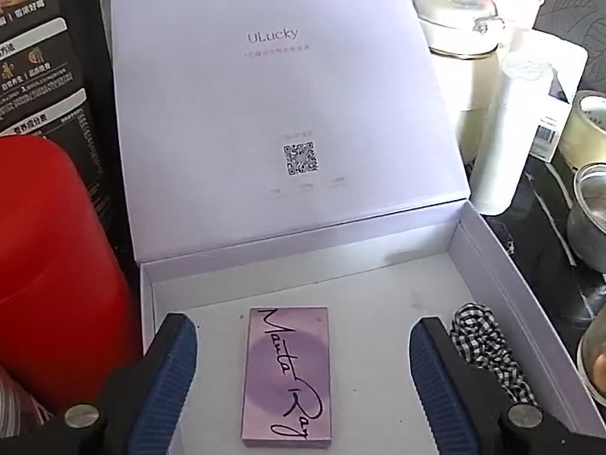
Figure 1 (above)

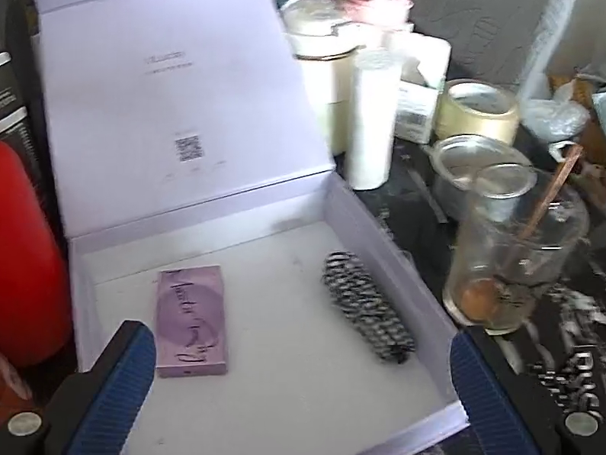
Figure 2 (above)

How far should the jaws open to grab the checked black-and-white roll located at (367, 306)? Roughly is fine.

3 centimetres

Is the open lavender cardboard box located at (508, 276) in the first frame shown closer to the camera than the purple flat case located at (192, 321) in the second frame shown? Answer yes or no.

Yes

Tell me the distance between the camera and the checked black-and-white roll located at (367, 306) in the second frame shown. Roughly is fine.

33 centimetres

